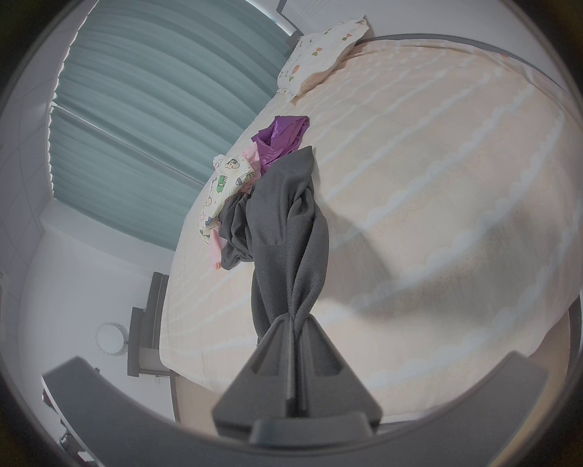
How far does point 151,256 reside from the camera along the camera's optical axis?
206.4cm

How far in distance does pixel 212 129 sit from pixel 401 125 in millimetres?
1650

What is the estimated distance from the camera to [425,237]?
12.1 cm

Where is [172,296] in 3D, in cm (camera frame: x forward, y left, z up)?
(81.3, 76.5, -39.6)

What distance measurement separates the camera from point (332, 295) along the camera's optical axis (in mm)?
169

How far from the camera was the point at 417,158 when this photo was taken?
14.7 cm

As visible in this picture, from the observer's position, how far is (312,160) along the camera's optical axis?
27.3cm

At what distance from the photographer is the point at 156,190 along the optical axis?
5.044 feet

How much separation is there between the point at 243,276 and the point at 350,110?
411mm

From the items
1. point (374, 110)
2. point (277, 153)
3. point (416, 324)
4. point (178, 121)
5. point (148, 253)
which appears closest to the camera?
point (416, 324)

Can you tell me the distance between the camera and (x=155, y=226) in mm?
1953

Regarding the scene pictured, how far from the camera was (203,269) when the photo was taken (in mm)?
505

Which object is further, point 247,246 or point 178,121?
point 178,121

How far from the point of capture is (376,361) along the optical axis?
109 millimetres

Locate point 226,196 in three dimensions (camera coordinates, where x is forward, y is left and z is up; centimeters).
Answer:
(37.4, 16.5, 9.5)

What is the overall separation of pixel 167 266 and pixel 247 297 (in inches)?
111.95

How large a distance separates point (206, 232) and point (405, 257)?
1.473ft

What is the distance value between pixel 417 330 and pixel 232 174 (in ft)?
1.476

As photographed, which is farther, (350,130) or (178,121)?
(178,121)

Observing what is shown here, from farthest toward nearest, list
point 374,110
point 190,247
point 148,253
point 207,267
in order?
point 148,253 > point 190,247 > point 207,267 > point 374,110

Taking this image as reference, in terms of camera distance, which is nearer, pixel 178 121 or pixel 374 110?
pixel 374 110

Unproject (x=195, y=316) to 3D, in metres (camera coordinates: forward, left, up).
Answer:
(0.438, 0.323, -0.276)

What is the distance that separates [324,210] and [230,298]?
0.271 m
